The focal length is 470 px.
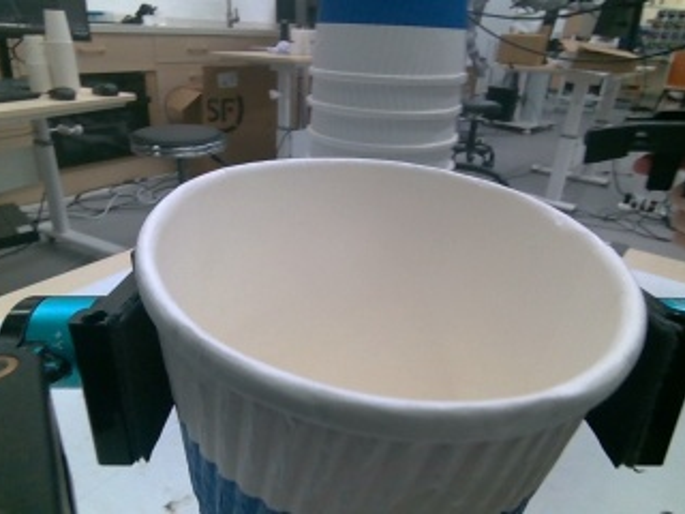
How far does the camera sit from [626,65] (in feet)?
7.166

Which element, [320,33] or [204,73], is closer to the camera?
[320,33]

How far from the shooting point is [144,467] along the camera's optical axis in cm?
25.5

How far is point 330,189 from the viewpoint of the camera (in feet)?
0.322

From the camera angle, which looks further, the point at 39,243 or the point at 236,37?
the point at 236,37

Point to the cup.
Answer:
[392,354]

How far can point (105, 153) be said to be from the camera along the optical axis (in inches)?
100.67

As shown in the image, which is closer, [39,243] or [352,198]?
[352,198]

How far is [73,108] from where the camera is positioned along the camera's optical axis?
1.386 meters

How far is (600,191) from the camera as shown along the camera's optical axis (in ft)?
9.867

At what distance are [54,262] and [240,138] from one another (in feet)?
4.224

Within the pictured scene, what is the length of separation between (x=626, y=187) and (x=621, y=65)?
1020mm

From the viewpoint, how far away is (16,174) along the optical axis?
1.700 metres

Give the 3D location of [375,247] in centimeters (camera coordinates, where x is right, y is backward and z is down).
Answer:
(0.7, -10.0, -0.2)

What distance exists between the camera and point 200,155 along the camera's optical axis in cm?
151.3

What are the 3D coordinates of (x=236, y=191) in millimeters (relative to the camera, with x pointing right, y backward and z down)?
(-21, -89, -13)

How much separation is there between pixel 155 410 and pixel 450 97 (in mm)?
194

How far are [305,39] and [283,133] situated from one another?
1.543 ft
